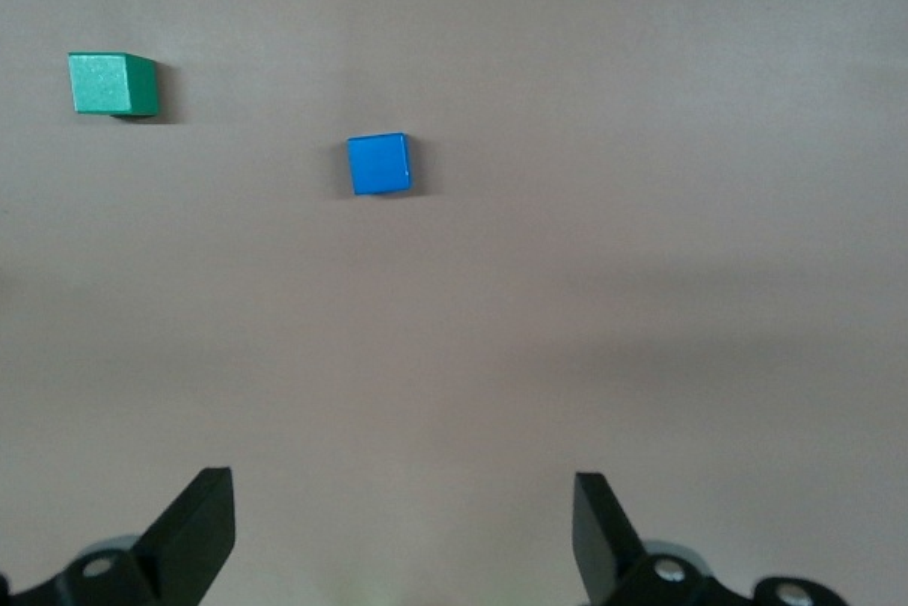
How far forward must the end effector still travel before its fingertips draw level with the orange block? Orange block not found.
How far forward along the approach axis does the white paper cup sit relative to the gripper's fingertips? Not in the image.
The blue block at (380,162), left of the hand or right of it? Left.
